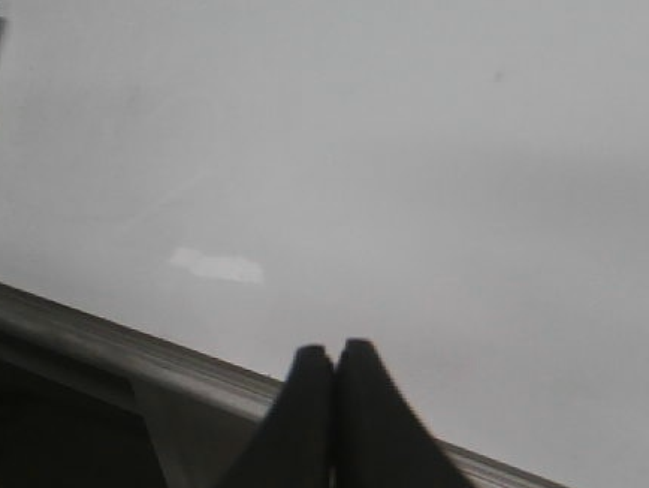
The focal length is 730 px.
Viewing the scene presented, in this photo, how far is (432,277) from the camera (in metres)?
0.298

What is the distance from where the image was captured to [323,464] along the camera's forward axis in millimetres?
81

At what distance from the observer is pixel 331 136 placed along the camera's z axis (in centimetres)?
32.3

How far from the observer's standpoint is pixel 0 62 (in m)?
0.410

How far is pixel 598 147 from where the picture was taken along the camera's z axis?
275 millimetres

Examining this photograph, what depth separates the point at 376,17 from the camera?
31.9cm

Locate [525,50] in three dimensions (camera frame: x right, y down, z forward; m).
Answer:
(0.081, -0.078, 0.291)

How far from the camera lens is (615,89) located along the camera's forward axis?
0.275 m

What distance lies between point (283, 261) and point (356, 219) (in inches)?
1.55

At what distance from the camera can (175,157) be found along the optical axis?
14.03 inches

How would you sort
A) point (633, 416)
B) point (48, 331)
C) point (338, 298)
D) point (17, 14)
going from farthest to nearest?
point (17, 14)
point (48, 331)
point (338, 298)
point (633, 416)

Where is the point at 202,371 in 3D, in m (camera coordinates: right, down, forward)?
(-0.054, 0.057, 0.334)

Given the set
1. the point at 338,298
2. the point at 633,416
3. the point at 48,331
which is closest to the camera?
the point at 633,416

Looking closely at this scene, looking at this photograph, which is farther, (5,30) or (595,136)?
(5,30)

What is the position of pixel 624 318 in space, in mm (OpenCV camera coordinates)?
(110, 27, 268)

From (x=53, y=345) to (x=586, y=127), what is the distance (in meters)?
0.270

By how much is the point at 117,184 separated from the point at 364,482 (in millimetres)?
316

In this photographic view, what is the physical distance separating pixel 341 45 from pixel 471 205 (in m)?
0.095

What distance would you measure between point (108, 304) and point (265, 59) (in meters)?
0.142

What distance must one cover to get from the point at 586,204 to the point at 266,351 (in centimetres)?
14.9

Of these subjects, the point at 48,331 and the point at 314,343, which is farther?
the point at 48,331

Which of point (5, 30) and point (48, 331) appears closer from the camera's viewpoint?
point (48, 331)

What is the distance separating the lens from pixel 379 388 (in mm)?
96
